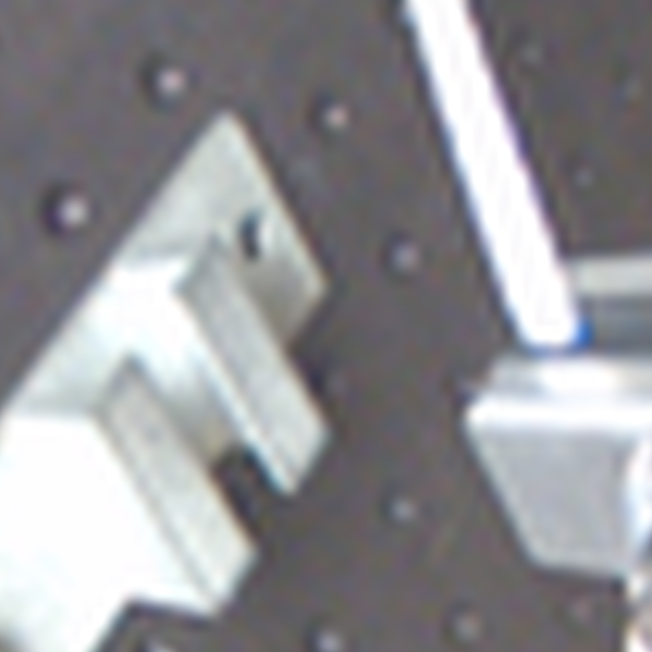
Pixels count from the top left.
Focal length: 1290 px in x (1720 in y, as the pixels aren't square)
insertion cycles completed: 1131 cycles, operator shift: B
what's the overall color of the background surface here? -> Dark grey
How much distance separates the camera from the point at (301, 559), in inches? -> Approximately 8.8 inches.
Estimate the distance between the camera and the point at (461, 313). Answer in inches. -> The camera is 9.8 inches from the point at (461, 313).
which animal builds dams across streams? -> The beaver
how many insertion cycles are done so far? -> 1131 cycles have been completed.
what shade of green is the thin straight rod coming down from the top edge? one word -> White
Report the depth value at the point at (6, 608). Answer in inches. -> Roughly 7.2 inches from the viewpoint.
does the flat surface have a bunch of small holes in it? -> Yes, scattered all over it
Tell me the distance from the viewpoint to the metal fixture at (104, 485). Answer in inches. -> Its depth is about 6.9 inches.
